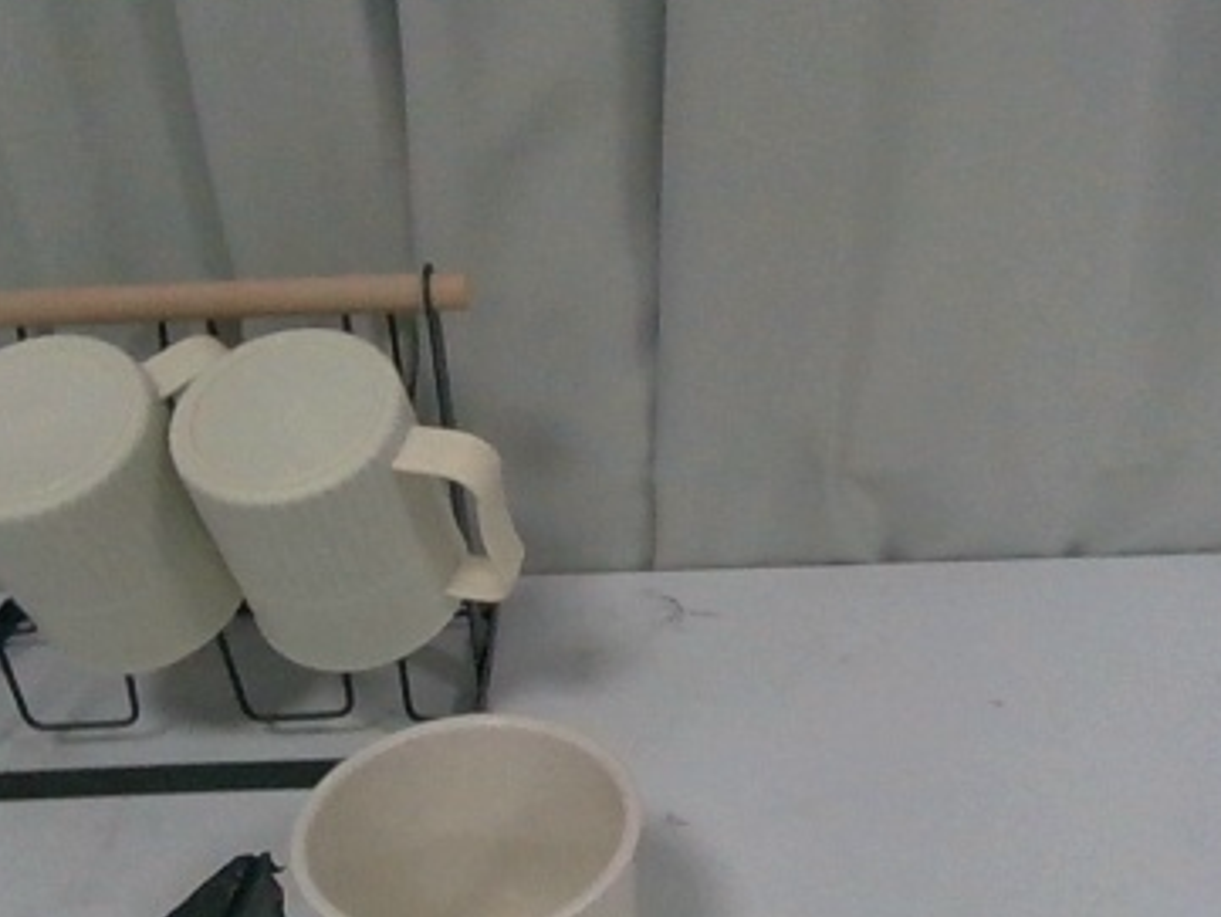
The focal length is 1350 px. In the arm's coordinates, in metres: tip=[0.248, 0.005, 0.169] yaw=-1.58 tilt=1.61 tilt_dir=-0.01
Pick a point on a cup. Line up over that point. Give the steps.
Cup: pixel (465, 857)
Where the gripper would land: below the picture
Gap right in the picture: about -0.078 m
Gap up in the picture: about 0.254 m
Picture right, in the arm's axes = (cos(yaw), sin(yaw)) = (cos(-1.58), sin(-1.58)) = (-0.009, -1.000)
Picture up, in the arm's axes = (-sin(yaw), cos(yaw)) = (1.000, -0.009)
Move = gap right * picture right + gap up * picture up = -0.078 * (-0.009, -1.000) + 0.254 * (1.000, -0.009) = (0.255, 0.076) m
New position = tip + move = (0.248, 0.005) + (0.255, 0.076) = (0.503, 0.081) m
Distance to move = sqrt(0.255^2 + 0.076^2) = 0.266 m
Already lined up (within 0.02 m)? 0.266 >= 0.02, so no
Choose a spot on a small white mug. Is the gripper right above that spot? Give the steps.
Small white mug: pixel (312, 475)
Where the gripper would land: below the picture
Gap right in the picture: about -0.118 m
Gap up in the picture: about 0.292 m
Picture right, in the arm's axes = (cos(yaw), sin(yaw)) = (cos(-1.58), sin(-1.58)) = (-0.009, -1.000)
Picture up, in the arm's axes = (-sin(yaw), cos(yaw)) = (1.000, -0.009)
Move = gap right * picture right + gap up * picture up = -0.118 * (-0.009, -1.000) + 0.292 * (1.000, -0.009) = (0.293, 0.115) m
New position = tip + move = (0.248, 0.005) + (0.293, 0.115) = (0.541, 0.120) m
Distance to move = sqrt(0.293^2 + 0.115^2) = 0.315 m
Lined up (within 0.02 m)? 0.315 >= 0.02, so no
